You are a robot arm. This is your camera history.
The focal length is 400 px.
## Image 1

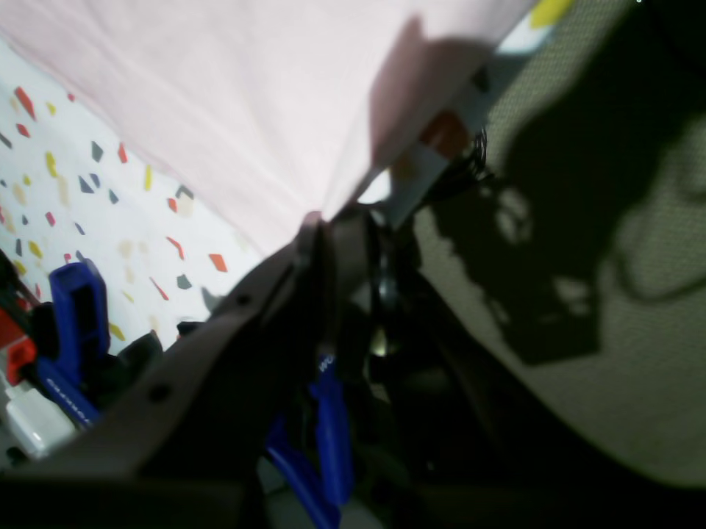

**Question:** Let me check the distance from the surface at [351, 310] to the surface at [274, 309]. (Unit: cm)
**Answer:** roughly 1.7 cm

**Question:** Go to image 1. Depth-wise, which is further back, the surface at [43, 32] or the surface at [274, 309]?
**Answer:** the surface at [43, 32]

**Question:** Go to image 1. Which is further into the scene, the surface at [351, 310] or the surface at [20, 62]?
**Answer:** the surface at [20, 62]

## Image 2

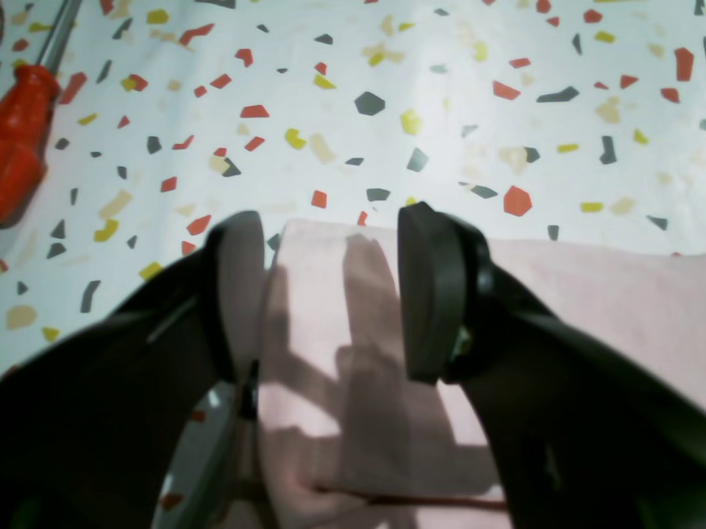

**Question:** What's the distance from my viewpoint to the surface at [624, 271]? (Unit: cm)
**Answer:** roughly 16.4 cm

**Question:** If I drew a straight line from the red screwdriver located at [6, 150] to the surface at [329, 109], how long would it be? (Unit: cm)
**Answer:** roughly 14.9 cm

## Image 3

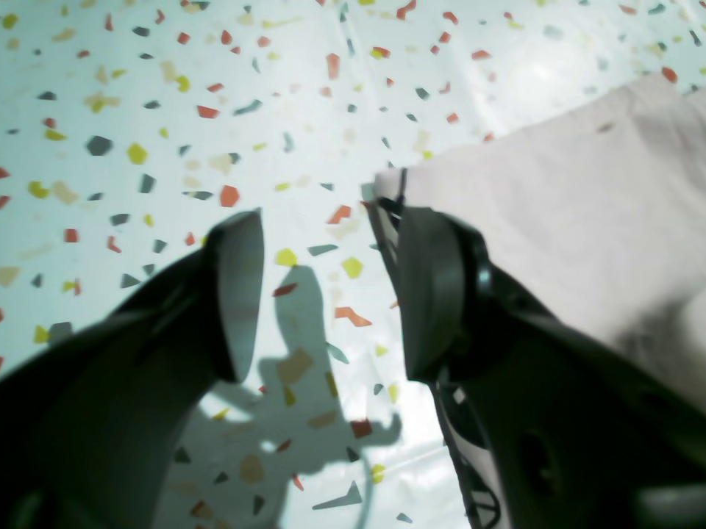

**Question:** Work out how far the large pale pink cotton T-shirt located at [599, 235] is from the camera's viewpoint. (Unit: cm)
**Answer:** roughly 23.4 cm

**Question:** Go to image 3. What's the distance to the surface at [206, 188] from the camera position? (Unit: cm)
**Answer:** roughly 22.9 cm

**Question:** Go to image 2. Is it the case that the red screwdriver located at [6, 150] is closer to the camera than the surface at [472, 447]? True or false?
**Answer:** false

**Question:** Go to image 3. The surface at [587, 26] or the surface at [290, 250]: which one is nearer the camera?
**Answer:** the surface at [290, 250]

